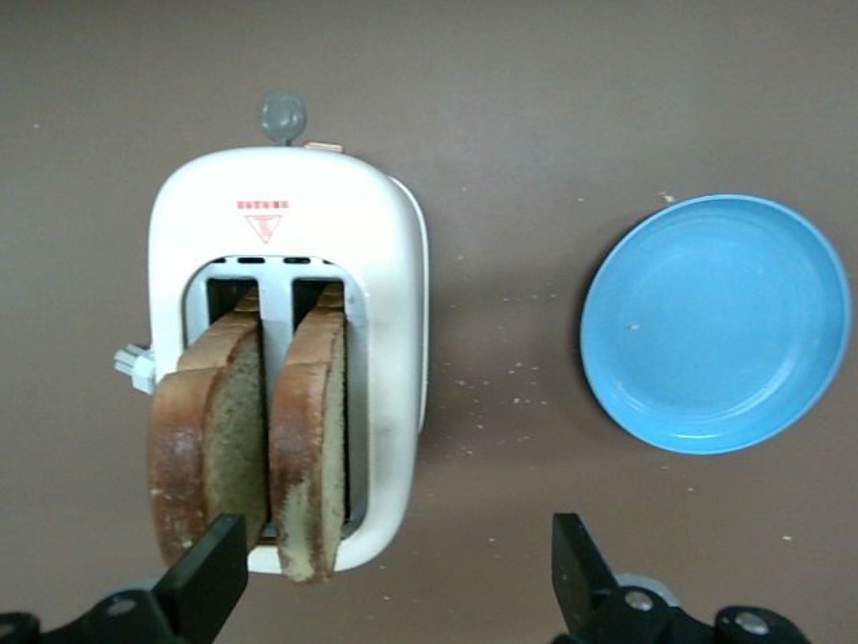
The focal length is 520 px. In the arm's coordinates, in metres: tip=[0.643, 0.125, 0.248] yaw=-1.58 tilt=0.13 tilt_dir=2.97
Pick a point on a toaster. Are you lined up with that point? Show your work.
Toaster: pixel (389, 362)
Spot straight below the gripper: (417, 405)
Error right in the image ≈ -0.013 m
Error up in the image ≈ 0.025 m
Image right, in the arm's axes = (cos(yaw), sin(yaw)) = (cos(-1.58), sin(-1.58)) = (-0.009, -1.000)
Image up, in the arm's axes = (-sin(yaw), cos(yaw)) = (1.000, -0.009)
Move = error right · image right + error up · image up = -0.013 · (-0.009, -1.000) + 0.025 · (1.000, -0.009) = (0.025, 0.013) m
New position = tip + move = (0.643, 0.125) + (0.025, 0.013) = (0.668, 0.138) m
Length of the move = √(0.025² + 0.013²) = 0.028 m
Lined up (within 0.02 m)? 0.028 ≥ 0.02, so no
